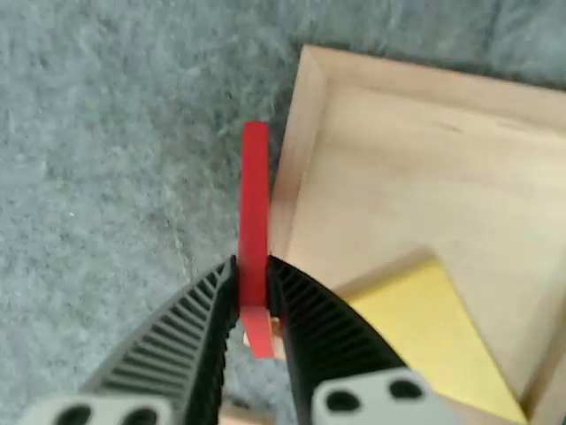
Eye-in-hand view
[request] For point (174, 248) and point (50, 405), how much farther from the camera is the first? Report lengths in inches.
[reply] 4.3
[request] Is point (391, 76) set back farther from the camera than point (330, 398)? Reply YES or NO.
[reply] YES
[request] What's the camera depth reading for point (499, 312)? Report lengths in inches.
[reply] 6.0
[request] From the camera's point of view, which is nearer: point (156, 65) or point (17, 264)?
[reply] point (156, 65)
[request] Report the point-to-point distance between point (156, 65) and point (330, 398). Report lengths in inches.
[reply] 5.5
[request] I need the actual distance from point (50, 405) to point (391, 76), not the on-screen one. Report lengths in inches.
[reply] 5.0
